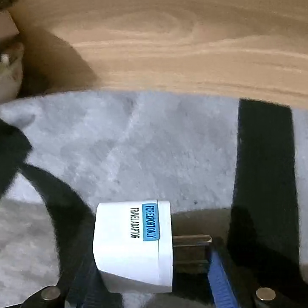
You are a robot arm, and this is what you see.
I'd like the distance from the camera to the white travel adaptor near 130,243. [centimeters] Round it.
9 cm

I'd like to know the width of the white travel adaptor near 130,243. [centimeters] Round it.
3 cm

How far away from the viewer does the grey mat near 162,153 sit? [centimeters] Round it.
17 cm

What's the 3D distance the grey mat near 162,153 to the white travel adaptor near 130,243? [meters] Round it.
0.09 m

